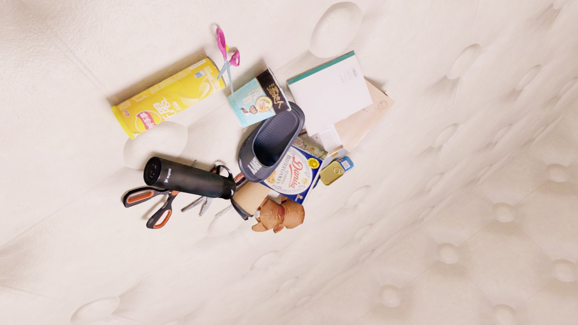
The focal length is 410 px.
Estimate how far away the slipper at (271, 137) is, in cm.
104.6
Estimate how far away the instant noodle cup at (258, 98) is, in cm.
93.9
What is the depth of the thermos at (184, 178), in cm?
103.0
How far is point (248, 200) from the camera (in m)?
1.199
